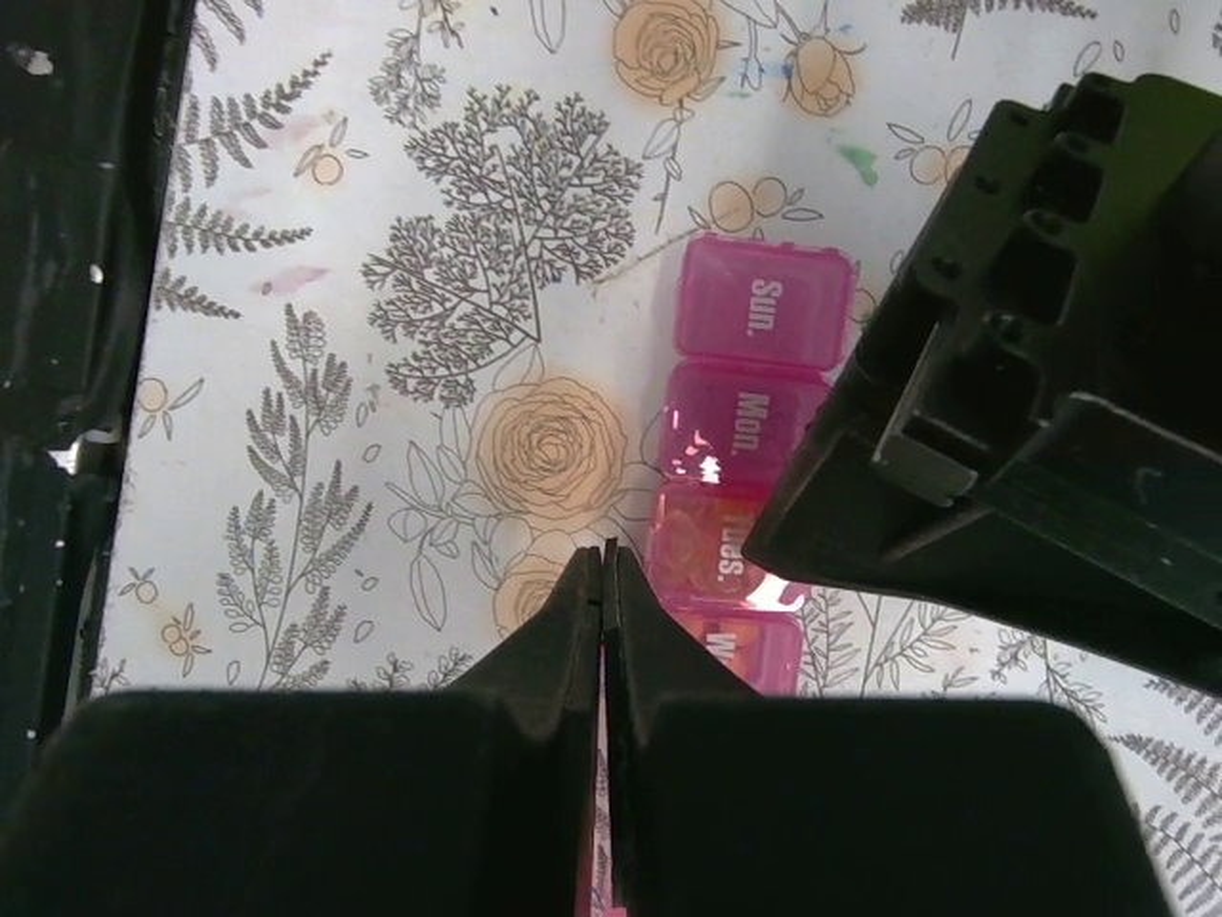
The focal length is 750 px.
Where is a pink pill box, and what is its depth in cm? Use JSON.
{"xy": [757, 300], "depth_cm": 16.9}
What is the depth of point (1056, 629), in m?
0.115
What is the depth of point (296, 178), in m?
0.186
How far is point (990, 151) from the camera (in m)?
0.098
